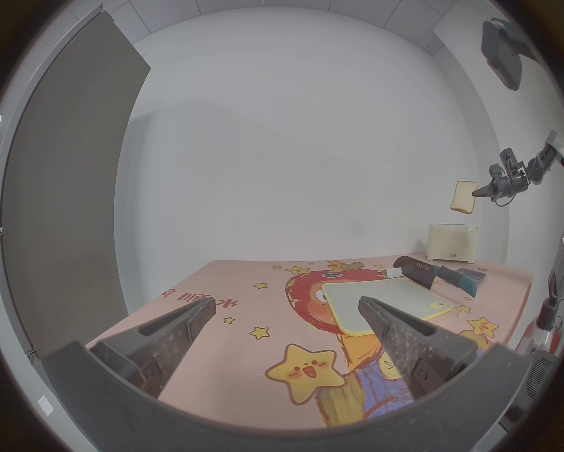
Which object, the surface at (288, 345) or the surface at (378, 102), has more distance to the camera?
The surface at (378, 102).

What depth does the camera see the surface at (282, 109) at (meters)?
Around 0.606 meters.

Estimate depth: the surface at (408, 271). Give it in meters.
Around 0.360 meters.

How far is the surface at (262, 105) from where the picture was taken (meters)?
Around 0.602 meters.

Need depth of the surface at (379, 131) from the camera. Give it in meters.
Around 0.618 meters.

